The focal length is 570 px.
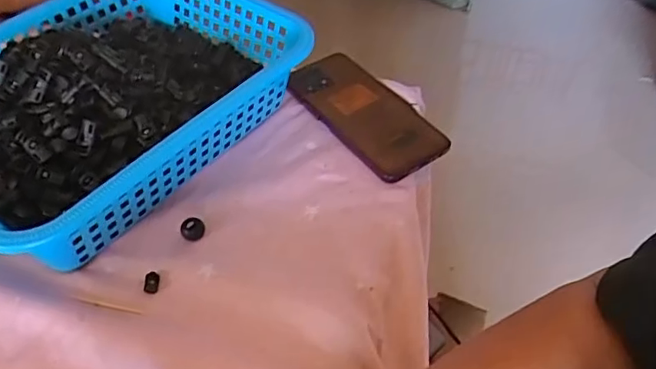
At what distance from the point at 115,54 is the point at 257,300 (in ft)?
0.743

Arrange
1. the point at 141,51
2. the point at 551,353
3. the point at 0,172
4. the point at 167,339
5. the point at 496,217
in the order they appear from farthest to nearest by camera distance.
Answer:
the point at 496,217 > the point at 141,51 > the point at 0,172 > the point at 167,339 > the point at 551,353

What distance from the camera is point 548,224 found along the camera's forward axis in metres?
2.177

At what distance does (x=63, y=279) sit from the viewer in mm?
399

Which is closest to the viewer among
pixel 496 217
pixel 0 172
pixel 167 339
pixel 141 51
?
pixel 167 339

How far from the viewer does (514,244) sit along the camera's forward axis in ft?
7.216

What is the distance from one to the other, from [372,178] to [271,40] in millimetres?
157

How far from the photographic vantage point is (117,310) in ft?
1.276

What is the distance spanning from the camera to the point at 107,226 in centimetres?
39.8

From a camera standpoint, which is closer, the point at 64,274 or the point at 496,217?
the point at 64,274

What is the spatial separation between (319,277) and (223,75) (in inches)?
8.50

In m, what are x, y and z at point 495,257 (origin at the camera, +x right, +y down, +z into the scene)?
(0.656, 0.284, 2.210)

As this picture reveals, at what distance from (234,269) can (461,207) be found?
1.791m

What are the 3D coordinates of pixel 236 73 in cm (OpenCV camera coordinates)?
(-8.4, -10.1, 51.7)

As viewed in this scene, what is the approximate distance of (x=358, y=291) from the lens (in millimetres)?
404

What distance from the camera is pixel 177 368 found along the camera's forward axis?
358 millimetres

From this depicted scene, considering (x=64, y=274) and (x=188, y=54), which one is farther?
(x=188, y=54)

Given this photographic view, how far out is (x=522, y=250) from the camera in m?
2.204

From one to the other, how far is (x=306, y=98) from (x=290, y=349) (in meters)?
0.251

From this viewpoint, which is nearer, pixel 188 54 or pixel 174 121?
pixel 174 121

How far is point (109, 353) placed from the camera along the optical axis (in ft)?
1.191

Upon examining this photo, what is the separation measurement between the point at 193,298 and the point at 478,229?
1883 millimetres

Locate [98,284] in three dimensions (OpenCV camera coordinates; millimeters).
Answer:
(-162, 71, 399)
